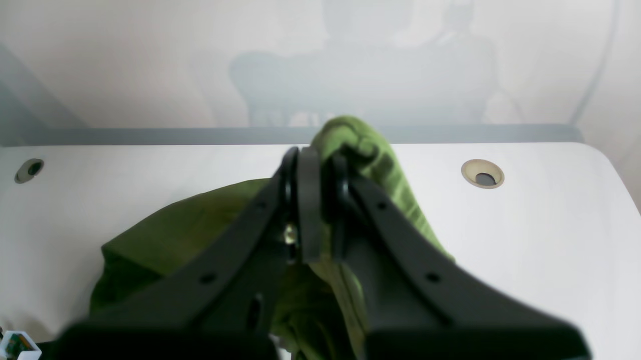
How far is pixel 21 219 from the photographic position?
0.505 metres

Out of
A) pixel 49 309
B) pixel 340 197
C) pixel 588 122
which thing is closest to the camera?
pixel 340 197

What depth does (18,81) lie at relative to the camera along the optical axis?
1.919 feet

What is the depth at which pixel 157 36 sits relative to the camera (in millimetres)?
499

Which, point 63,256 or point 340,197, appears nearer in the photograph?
point 340,197

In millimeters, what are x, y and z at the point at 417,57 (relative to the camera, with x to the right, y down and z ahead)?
(173, -222, 495)

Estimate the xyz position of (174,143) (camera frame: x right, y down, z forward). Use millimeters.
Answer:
(-367, -93, 682)

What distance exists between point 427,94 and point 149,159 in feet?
1.946

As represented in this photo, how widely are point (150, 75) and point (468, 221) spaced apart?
65.6 centimetres

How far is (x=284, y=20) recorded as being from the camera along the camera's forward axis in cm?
46.5

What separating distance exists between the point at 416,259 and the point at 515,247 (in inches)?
17.13

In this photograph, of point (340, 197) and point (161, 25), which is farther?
point (161, 25)

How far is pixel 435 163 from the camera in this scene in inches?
20.12

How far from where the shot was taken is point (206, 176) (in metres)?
0.541

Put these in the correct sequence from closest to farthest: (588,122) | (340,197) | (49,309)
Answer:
(340,197) → (49,309) → (588,122)

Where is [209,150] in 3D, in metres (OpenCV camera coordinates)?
(-0.240, -0.064, 0.587)

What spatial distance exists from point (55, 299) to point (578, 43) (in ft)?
3.063

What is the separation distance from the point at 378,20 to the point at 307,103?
0.207m

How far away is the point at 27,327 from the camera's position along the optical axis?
0.382m

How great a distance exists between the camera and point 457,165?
19.80 inches

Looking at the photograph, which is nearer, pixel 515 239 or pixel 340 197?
pixel 340 197

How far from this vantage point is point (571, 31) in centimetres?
44.5

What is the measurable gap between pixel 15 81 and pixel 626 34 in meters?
1.186
